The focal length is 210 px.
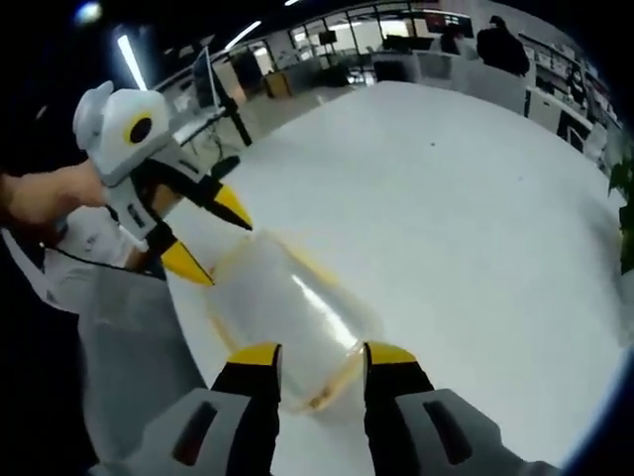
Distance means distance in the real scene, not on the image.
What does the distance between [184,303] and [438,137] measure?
2.037 feet

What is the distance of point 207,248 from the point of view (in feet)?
1.17

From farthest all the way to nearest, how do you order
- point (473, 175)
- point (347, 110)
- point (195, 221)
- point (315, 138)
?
point (347, 110), point (315, 138), point (195, 221), point (473, 175)

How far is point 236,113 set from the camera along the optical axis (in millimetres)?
693

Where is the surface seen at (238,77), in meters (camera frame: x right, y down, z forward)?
(-2.029, -4.129, 3.668)

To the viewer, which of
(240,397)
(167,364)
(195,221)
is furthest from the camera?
(195,221)

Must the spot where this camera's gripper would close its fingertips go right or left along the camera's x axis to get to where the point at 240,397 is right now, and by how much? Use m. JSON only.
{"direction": "left", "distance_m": 0.037}

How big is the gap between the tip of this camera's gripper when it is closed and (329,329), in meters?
0.10

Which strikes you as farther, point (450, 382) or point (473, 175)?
point (473, 175)

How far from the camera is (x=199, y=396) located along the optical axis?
4.8cm

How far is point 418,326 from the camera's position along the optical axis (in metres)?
0.19

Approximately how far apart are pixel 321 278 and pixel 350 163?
0.25 metres

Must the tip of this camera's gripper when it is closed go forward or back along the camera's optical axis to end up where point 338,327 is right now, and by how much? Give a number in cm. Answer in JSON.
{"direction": "forward", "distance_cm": 9.1}

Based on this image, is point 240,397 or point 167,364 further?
point 167,364

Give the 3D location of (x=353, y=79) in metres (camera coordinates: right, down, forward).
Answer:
(0.746, -3.759, 3.656)

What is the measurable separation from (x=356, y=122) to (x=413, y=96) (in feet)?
1.11

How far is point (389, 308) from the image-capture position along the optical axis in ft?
0.71

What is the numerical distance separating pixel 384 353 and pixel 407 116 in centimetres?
61.1

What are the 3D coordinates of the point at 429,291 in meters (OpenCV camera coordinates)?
(0.124, 0.053, 0.213)

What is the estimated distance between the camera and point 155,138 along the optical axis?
0.397 feet

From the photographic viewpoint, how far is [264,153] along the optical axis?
52.8 cm

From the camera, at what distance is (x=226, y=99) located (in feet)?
1.91

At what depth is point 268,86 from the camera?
3.78 metres

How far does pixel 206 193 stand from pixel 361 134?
41.7cm

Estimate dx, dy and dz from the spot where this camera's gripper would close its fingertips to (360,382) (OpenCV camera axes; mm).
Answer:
(29, 84, 50)

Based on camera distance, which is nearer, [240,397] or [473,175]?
[240,397]

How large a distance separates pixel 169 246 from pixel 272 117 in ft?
12.38
